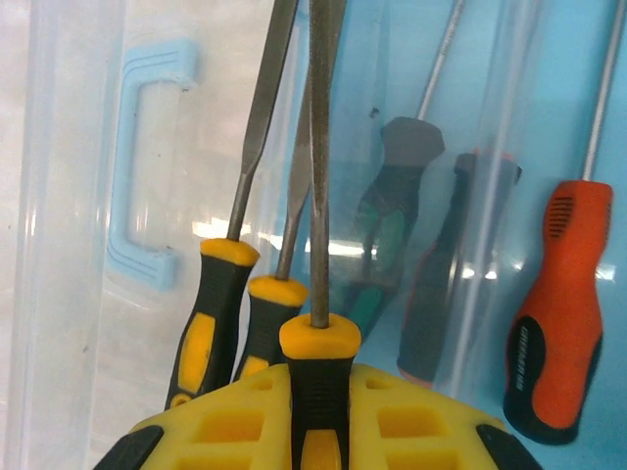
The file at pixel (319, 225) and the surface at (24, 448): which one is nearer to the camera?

the file at pixel (319, 225)

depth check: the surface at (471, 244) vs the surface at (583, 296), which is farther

the surface at (471, 244)

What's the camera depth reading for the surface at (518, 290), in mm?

around 165 millimetres

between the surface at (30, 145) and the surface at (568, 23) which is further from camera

the surface at (30, 145)

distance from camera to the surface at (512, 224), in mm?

around 166 millimetres

